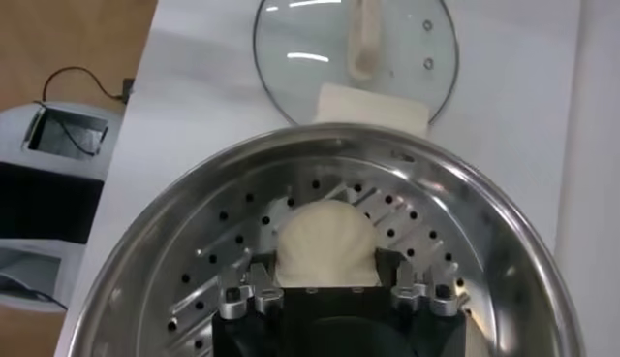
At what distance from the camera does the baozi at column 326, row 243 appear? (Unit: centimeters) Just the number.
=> 21.3
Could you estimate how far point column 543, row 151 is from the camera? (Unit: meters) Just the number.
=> 0.444
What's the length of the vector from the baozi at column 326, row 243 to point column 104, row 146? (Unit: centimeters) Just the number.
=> 91.2
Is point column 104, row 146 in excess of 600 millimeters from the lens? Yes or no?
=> Yes.
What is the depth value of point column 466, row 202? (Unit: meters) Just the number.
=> 0.223
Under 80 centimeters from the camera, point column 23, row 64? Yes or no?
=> No.
